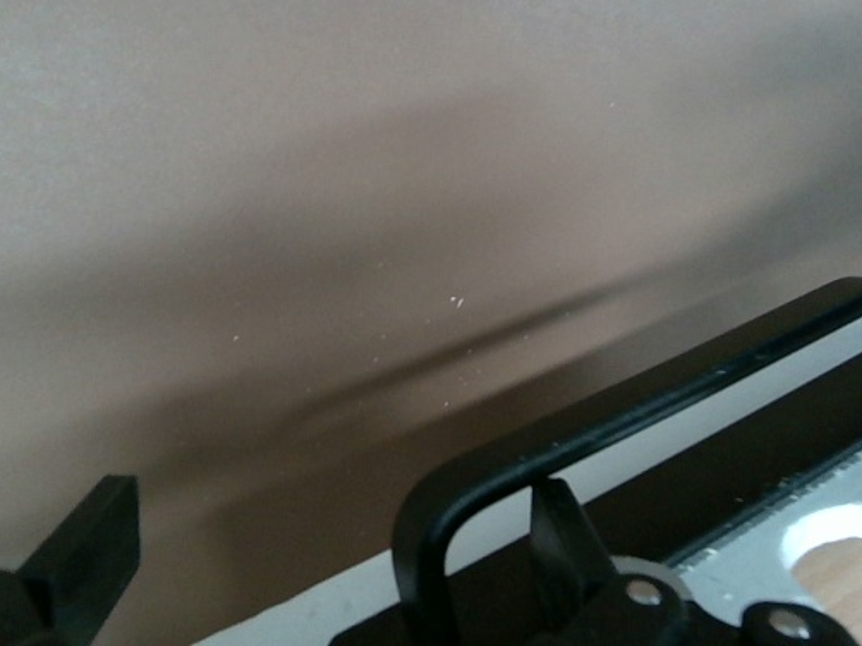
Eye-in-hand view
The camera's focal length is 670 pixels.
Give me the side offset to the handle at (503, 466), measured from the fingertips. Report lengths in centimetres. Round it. right: 4
